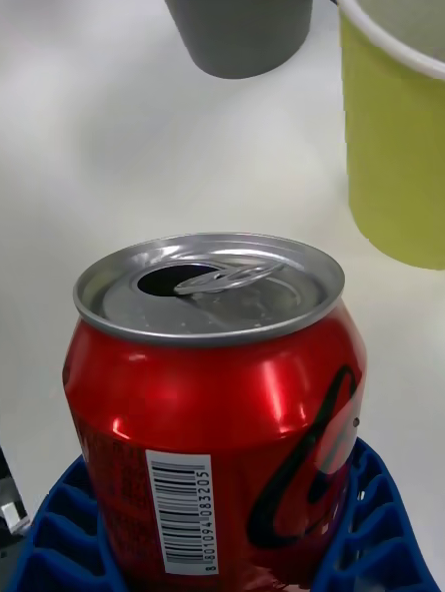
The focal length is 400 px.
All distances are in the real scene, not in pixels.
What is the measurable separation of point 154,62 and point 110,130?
12.7 cm

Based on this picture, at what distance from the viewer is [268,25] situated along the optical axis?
16.85 inches

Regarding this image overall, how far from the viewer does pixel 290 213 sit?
16.78 inches

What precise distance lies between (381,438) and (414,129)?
0.798ft

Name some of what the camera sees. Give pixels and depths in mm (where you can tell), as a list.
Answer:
- can (215,402)
- gray bin (239,29): 431 mm
- green bin (405,173): 259 mm

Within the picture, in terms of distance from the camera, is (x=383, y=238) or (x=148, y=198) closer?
(x=383, y=238)

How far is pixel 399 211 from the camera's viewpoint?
0.30 meters

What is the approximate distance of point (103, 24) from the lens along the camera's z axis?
0.61 m

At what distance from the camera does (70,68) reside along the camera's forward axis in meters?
0.58

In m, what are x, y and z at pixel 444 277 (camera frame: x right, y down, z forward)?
(0.207, -0.018, 0.365)

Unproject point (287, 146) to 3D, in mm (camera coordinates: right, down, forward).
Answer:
(75, -173, 458)

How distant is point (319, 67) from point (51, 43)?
419mm

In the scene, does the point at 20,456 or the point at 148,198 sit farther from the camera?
the point at 148,198

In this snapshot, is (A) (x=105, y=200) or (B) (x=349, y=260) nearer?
(B) (x=349, y=260)

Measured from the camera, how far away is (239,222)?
435 mm

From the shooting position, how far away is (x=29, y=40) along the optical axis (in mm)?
623

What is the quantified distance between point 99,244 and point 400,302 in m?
0.33

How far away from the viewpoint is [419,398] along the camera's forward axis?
0.34 metres
